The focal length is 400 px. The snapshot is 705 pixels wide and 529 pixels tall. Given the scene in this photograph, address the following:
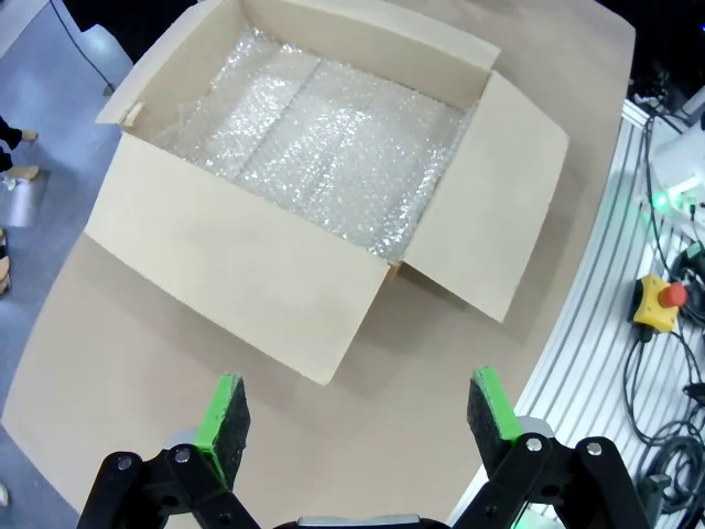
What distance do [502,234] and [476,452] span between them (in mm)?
243

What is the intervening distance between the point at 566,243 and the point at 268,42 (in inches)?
19.69

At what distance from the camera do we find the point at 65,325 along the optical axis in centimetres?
43.7

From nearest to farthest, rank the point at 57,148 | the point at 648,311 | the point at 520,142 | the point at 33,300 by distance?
the point at 520,142 → the point at 648,311 → the point at 33,300 → the point at 57,148

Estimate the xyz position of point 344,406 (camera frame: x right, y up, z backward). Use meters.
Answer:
(-0.009, -0.147, -0.417)

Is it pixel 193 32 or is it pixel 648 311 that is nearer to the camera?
pixel 193 32

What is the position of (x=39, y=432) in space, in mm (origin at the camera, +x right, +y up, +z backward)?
(-441, -228, -402)

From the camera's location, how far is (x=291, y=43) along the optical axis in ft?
1.655

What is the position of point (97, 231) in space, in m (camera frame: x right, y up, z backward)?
(-0.292, 0.044, -0.391)

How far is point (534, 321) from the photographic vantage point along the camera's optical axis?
0.434m

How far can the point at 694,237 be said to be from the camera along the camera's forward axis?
0.598 m

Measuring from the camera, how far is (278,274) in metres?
0.361

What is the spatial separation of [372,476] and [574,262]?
353 mm

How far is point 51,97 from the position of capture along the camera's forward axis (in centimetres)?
167.3

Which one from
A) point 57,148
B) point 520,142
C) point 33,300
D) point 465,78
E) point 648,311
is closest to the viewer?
point 520,142

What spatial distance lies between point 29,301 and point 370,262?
5.960 feet

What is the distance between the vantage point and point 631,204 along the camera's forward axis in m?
0.626

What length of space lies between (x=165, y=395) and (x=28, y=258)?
5.469ft

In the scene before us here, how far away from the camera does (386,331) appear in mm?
434

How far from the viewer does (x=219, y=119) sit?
1.609 ft

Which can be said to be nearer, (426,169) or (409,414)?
(409,414)

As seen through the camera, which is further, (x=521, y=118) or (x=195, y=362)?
(x=195, y=362)

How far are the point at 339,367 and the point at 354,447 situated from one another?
9.1cm
